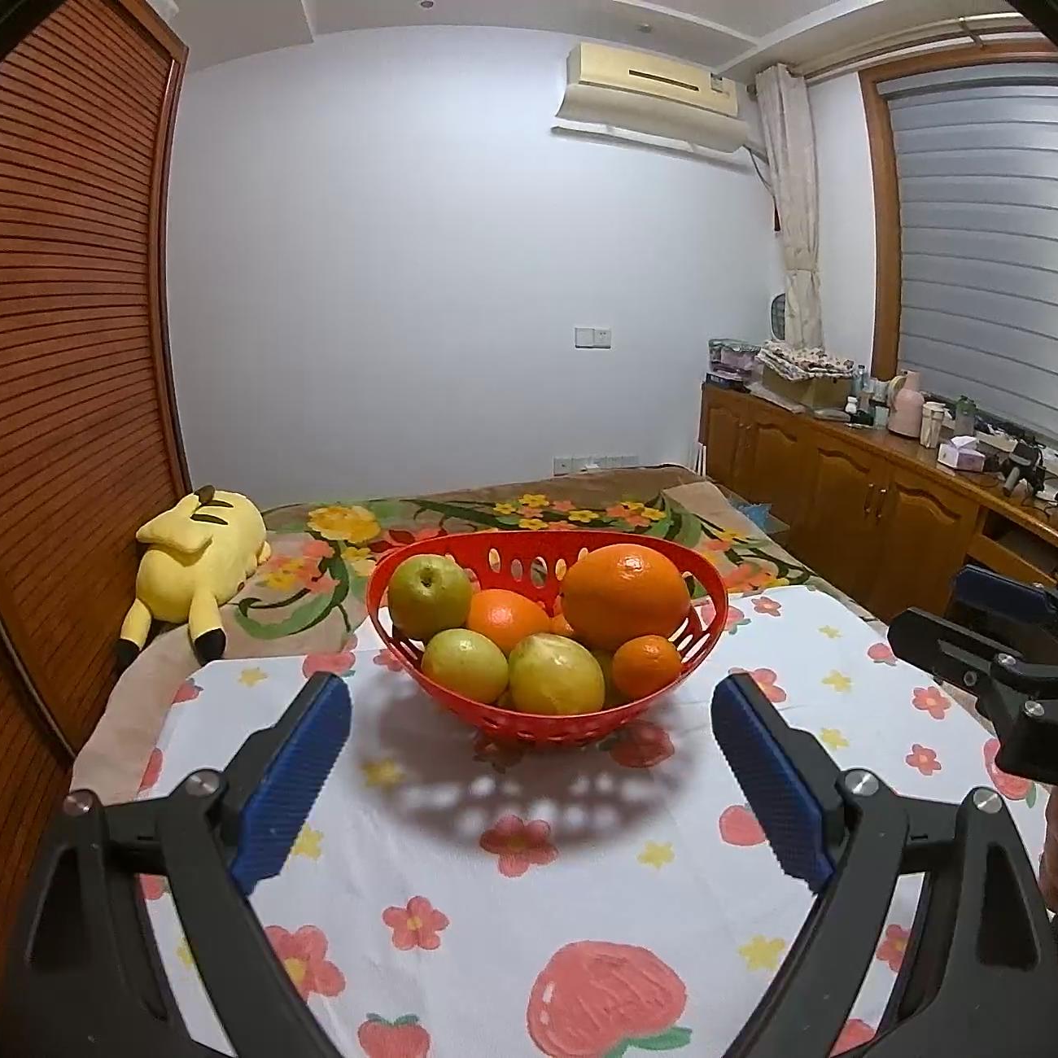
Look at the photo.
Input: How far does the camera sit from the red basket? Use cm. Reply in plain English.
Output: The range from the camera to the red basket is 44.7 cm.
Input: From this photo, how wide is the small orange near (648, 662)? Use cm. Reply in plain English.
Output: Measured across, the small orange near (648, 662) comes to 4.5 cm.
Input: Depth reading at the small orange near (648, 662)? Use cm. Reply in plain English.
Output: The small orange near (648, 662) has a depth from the camera of 29.9 cm.
